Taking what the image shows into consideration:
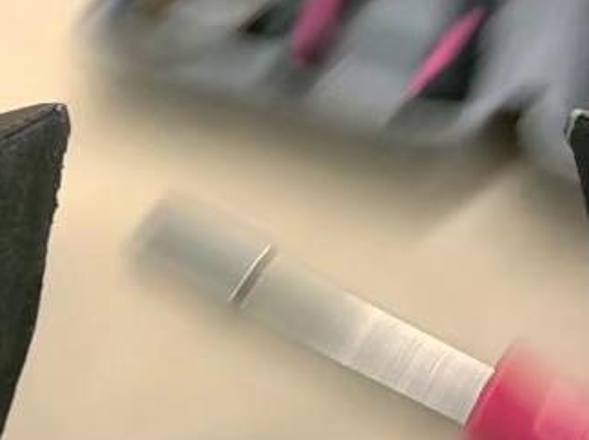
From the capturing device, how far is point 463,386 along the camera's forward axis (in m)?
0.17

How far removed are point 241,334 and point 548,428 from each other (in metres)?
0.07

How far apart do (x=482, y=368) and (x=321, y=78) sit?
0.295 ft

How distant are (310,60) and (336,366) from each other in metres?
0.09

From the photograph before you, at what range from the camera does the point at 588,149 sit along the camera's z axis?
9.4cm

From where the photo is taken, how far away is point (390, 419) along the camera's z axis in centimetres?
16.7

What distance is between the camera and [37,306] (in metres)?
0.09

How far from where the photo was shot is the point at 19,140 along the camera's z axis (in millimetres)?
81

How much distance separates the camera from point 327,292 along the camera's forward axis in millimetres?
183

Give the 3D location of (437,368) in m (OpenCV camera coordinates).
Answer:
(0.034, 0.035, 0.170)

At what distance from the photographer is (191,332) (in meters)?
0.18

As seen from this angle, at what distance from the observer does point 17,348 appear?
0.261 feet

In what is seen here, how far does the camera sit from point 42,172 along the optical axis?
0.296 feet

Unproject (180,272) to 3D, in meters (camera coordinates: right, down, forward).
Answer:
(-0.030, 0.014, 0.190)

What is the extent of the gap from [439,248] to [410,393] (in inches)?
1.47

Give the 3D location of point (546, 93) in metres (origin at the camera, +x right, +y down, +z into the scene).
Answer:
(0.064, -0.032, 0.179)

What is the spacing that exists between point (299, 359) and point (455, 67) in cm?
8.9
